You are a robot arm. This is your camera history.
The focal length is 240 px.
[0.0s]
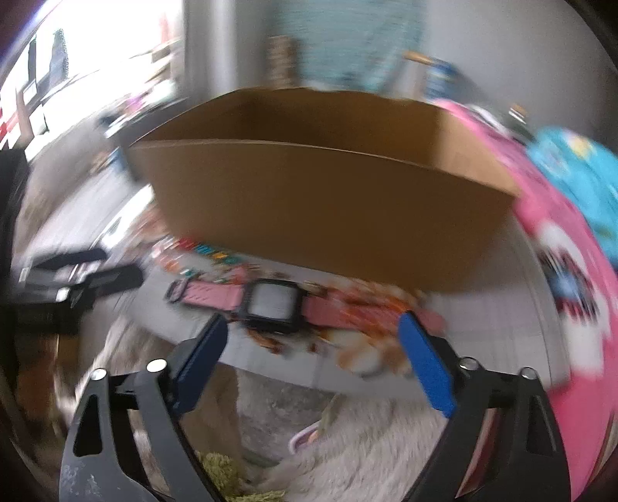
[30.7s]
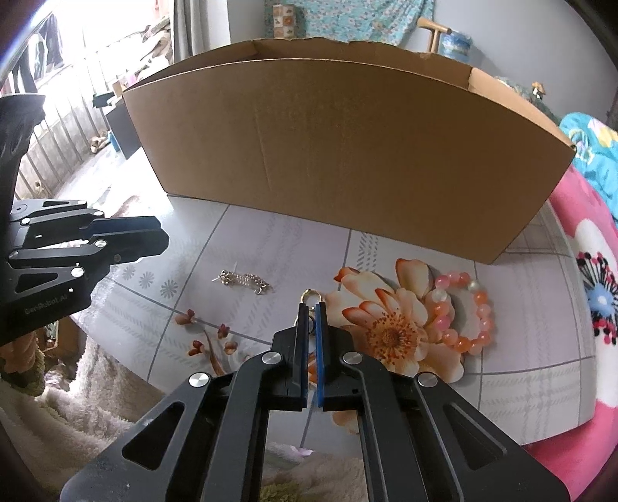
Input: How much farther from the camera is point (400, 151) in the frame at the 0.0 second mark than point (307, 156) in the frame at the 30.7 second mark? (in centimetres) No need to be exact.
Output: 18 cm
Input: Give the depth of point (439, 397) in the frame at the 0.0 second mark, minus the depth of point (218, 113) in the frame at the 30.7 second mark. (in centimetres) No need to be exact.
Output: -4 cm
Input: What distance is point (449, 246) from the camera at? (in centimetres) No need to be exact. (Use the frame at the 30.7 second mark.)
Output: 15 cm
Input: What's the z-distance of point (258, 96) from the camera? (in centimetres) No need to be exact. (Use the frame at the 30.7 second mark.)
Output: 9 cm
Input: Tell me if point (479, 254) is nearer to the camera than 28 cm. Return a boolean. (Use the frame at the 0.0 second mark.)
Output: True
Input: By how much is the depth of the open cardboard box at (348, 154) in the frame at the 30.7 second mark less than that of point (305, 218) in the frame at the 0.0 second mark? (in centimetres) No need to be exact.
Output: 4 cm
